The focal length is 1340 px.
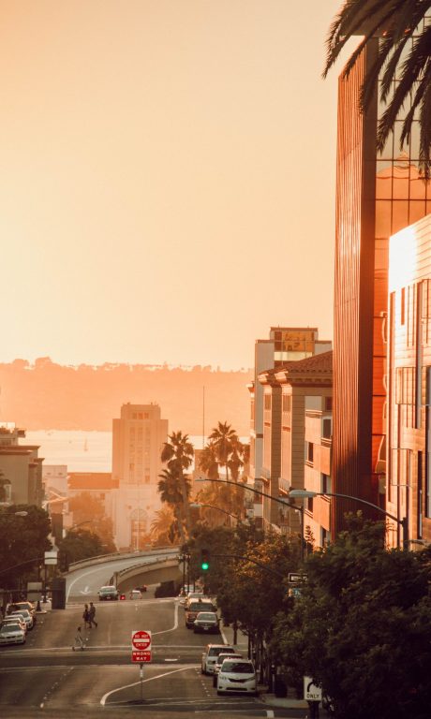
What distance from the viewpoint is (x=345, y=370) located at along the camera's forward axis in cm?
7219

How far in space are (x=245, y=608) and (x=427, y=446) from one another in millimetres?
20972

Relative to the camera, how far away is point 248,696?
57719mm

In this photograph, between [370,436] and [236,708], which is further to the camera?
[370,436]

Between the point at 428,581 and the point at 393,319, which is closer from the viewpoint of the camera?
the point at 428,581

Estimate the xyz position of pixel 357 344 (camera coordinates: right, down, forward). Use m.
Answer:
(7.30, -0.75, 68.88)

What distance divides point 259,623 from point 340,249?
888 inches

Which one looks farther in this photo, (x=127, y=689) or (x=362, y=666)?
(x=127, y=689)

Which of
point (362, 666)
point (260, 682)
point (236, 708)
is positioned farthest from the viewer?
point (260, 682)

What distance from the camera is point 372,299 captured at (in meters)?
68.4

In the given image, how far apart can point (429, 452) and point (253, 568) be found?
68.0ft

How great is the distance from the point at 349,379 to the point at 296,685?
77.5 feet

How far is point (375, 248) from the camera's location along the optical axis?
68875 mm

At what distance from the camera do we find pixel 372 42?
218ft

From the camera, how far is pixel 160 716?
4634 centimetres

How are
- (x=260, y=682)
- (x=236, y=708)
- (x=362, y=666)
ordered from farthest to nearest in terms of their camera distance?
(x=260, y=682)
(x=236, y=708)
(x=362, y=666)

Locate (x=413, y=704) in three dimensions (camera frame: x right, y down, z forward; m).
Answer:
(4.21, 7.34, 28.47)

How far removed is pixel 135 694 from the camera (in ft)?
190

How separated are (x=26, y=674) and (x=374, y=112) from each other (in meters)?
33.0

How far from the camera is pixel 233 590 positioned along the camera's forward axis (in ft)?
220

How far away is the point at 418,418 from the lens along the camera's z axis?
159 ft

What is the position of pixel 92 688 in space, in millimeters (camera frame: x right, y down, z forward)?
(-5531, 14785, 60156)

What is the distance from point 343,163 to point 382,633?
1868 inches
